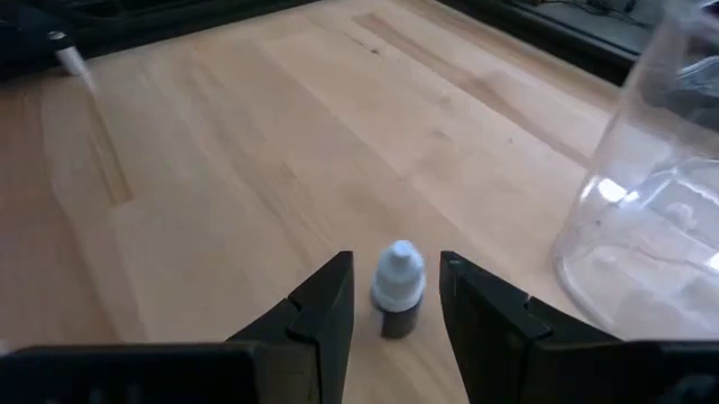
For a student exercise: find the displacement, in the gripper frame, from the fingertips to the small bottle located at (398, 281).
left: 0mm, down: 5mm, back: 1mm
